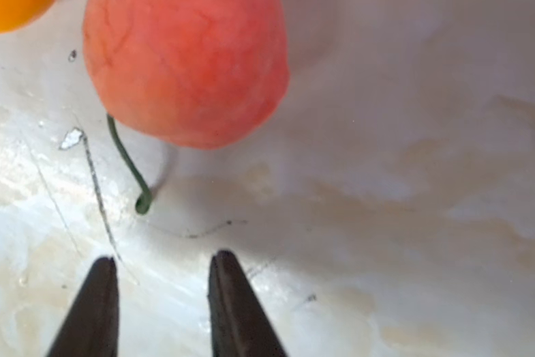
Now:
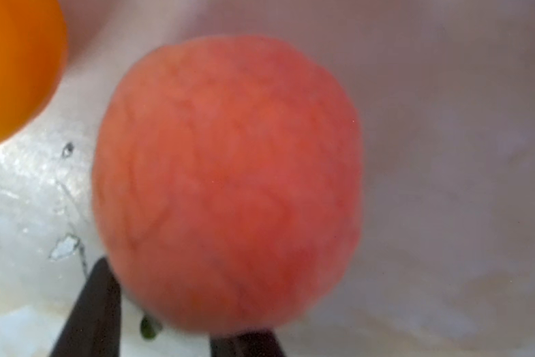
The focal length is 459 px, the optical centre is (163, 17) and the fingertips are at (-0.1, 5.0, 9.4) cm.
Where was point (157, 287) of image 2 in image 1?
[126, 87]
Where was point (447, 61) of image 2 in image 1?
out of view
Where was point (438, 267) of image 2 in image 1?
[375, 138]
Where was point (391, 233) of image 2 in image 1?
[333, 111]
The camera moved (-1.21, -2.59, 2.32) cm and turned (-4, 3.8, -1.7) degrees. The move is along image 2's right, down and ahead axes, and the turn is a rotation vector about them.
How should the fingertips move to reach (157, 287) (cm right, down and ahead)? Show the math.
In image 1: (126, 87)
Lens distortion: small
Without the rotation = (126, 87) rotated by (4, -3.8, 1.7) degrees = (94, 53)
Shift in y = 53 - 287 = -234 px
Pixels from centre = 53 - 17 = 36 px
Depth = (focal length * move down - pixels from centre * move ahead) / shift = (459 * (-2.59) - 36 * 2.32) / (-234) = (-1188.81 - 83.52) / (-234) = -1272.33 / (-234) = 5.4 cm
Right of the camera: about -0.1 cm
Down from the camera: about 3.0 cm
Offset = (right, down, depth) - fingertips = (-0.1, 3.0, 5.4) - (-0.1, 5.0, 9.4) = (0.0, -2.0, -4.0) cm
Would closing now pinch that exact spot? no
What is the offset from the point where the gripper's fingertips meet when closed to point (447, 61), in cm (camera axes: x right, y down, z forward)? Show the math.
In image 1: out of view, so can't triangulate
Depth by eye: about 8.6 cm
Right of the camera = (x - centre x) * depth / focal length = (447 - 163) * 8.6 / 459 = 5.3 cm
Down from the camera = (y - centre y) * depth / focal length = (61 - 17) * 8.6 / 459 = 0.8 cm
Offset = (right, down, depth) - fingertips = (5.3, 0.8, 8.6) - (-0.1, 5.0, 9.4) = (5.4, -4.2, -0.8) cm
Would closing now pinch that exact spot? no
